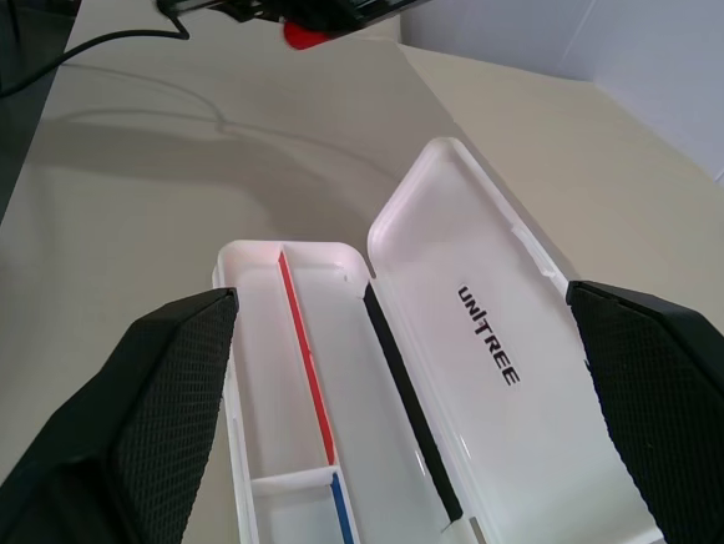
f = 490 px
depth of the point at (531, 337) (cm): 19
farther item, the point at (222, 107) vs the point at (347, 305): point at (222, 107)
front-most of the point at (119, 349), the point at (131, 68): point at (119, 349)
